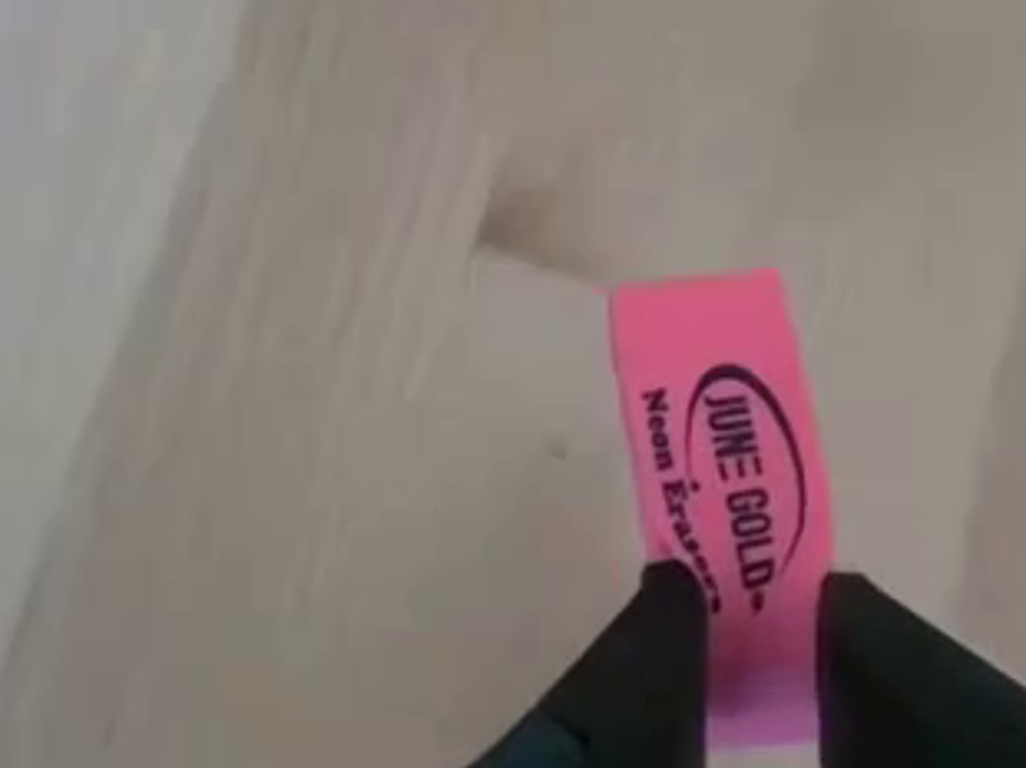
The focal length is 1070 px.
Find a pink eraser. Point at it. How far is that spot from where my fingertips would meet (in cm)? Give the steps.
Where the fingertips would meet: pixel (750, 645), depth ≈ 10.9 cm
Pink eraser: pixel (726, 468), depth ≈ 10.7 cm
Forward = object depth - fingertip depth = 10.7 - 10.9 = -0.2 cm
Right of the fingertips ≈ -0.3 cm
Down from the fingertips ≈ -1.8 cm
Distance = sqrt(forward^2 + right^2 + down^2) = sqrt((-0.2)^2 + (-0.3)^2 + (-1.8)^2) = 1.8 cm
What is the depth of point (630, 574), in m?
0.17
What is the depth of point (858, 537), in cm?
17.7
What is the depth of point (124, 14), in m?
0.17
